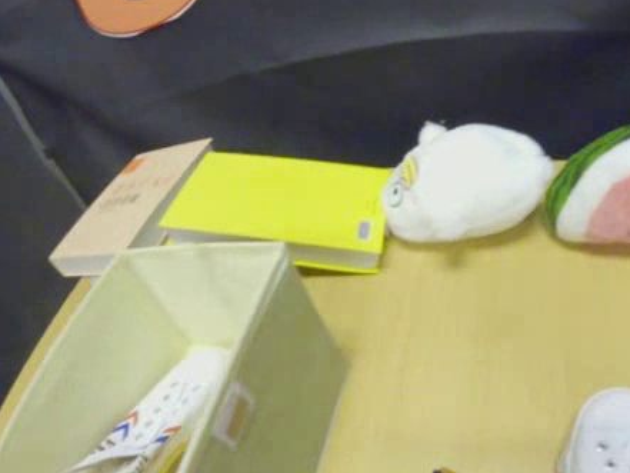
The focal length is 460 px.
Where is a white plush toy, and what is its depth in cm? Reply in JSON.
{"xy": [466, 182], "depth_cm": 46.4}
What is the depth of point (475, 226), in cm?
48.7
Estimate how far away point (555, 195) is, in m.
0.472
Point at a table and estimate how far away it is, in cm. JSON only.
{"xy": [479, 336], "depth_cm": 44.0}
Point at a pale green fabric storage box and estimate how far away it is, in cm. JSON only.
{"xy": [286, 367], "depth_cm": 33.0}
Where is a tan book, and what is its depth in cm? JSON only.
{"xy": [127, 206], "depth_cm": 54.7}
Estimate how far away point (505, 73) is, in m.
0.612
